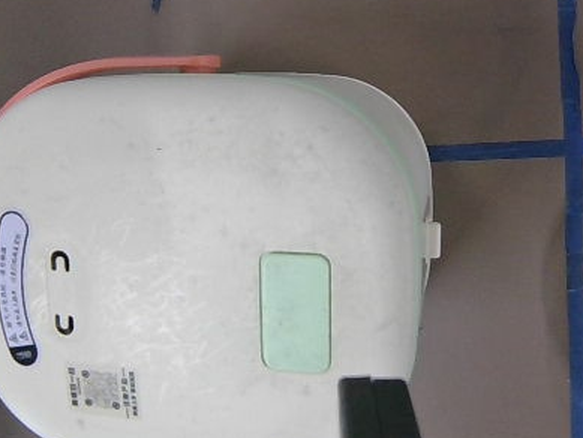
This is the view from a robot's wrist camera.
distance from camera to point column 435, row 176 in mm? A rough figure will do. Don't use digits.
Four hundred eleven millimetres

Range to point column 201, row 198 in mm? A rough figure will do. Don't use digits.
Two hundred fifty-two millimetres

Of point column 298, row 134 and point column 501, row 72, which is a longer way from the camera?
Point column 501, row 72

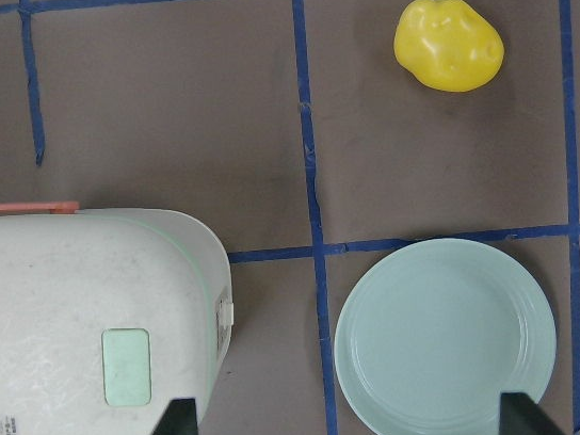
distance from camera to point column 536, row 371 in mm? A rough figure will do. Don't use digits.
Four hundred forty-seven millimetres

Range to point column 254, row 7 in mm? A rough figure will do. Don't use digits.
Four hundred forty-three millimetres

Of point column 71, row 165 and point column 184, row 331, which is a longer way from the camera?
Point column 71, row 165

